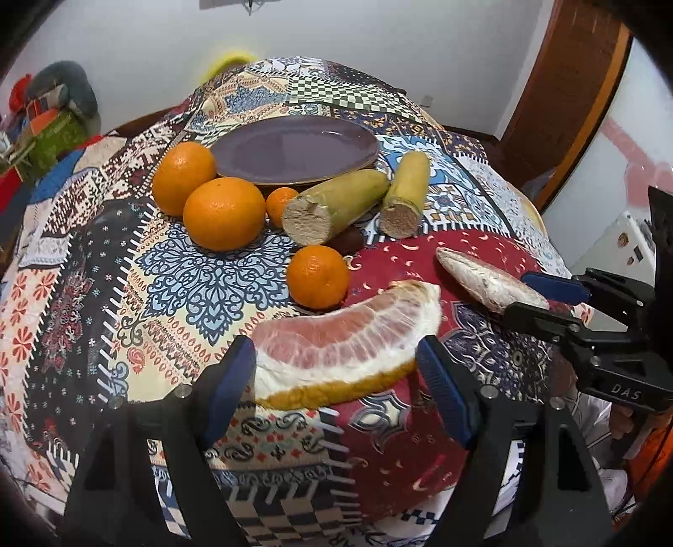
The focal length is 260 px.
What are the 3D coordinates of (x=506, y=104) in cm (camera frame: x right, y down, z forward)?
(144.4, -142.7, 150.4)

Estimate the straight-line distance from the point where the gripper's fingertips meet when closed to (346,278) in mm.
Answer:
36

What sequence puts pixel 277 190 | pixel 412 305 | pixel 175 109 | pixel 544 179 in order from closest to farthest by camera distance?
pixel 412 305
pixel 277 190
pixel 175 109
pixel 544 179

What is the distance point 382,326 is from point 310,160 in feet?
0.68

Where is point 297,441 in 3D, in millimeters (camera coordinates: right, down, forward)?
(-19, 81, 104)

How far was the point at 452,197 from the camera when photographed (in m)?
0.24

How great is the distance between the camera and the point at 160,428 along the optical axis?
0.05 meters

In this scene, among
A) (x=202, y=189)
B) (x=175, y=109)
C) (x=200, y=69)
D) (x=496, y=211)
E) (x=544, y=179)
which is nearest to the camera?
(x=202, y=189)

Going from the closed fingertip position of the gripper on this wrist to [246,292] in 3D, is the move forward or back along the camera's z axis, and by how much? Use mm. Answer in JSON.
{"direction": "forward", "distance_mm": 25}

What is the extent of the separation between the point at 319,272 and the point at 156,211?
0.581 ft

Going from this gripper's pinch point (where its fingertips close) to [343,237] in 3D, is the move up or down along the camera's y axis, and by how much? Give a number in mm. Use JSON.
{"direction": "up", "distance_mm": 58}

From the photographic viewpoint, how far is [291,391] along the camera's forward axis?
4.32 inches

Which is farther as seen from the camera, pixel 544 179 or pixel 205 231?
pixel 544 179

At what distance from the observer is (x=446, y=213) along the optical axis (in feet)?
0.73

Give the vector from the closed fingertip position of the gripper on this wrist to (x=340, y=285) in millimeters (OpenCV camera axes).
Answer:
(2, -27, 14)

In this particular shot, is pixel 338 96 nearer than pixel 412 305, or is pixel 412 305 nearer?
pixel 412 305

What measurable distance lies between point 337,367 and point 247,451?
6.3 centimetres

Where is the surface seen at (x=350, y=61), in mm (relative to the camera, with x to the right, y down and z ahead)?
(75, -1201, 1122)

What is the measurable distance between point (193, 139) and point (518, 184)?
6.593ft

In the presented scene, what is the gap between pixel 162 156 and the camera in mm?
248

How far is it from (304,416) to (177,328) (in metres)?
0.09

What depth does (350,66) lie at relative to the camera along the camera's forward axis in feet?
3.78

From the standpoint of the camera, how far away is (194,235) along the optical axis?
0.519 feet

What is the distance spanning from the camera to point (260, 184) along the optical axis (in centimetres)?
20.2

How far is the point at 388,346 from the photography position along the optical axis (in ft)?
0.39

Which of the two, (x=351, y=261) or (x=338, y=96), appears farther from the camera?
(x=338, y=96)

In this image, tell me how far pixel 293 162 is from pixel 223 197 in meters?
0.12
